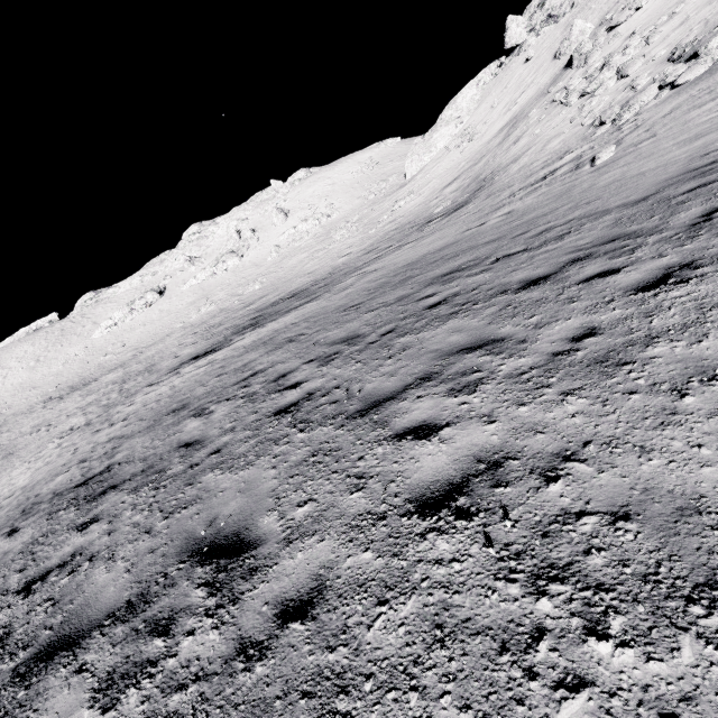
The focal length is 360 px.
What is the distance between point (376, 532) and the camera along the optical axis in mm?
2982

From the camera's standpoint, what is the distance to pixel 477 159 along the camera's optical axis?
32781 mm

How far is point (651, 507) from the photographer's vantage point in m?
2.23

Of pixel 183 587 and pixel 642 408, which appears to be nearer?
pixel 642 408

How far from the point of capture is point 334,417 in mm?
5270

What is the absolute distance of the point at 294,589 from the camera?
111 inches

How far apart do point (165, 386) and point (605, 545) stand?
64.8ft

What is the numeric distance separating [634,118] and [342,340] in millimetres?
18091

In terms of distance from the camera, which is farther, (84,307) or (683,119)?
(84,307)

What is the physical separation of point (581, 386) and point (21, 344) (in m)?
83.4

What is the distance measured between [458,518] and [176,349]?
38.4 meters

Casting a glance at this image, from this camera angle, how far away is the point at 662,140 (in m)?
12.7

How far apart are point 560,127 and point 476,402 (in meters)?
26.9

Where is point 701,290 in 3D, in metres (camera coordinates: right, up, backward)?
(3.89, 0.78, -4.07)

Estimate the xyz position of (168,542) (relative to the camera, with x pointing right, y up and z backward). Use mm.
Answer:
(-2237, -2158, -4223)

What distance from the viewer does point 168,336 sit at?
153ft

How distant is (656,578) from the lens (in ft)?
6.23

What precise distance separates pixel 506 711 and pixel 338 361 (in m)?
6.27

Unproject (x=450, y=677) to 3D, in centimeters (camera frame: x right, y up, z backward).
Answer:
(48, -166, -187)

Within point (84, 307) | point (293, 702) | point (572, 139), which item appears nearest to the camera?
point (293, 702)

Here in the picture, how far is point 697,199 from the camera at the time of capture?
6.71 meters

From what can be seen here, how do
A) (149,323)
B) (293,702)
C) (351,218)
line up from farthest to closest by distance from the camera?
(149,323) → (351,218) → (293,702)
